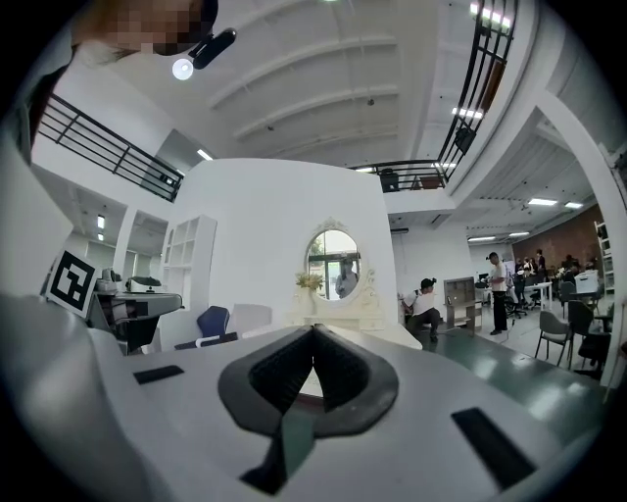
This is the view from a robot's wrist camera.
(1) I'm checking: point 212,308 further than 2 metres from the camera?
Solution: no
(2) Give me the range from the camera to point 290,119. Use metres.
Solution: About 3.080 metres from the camera.
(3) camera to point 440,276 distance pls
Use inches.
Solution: It's roughly 102.9 inches from the lens.
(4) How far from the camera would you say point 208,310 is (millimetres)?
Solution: 1371 millimetres from the camera.
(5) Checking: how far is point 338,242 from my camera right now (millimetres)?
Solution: The depth is 1117 millimetres.
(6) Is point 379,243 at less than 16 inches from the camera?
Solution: no
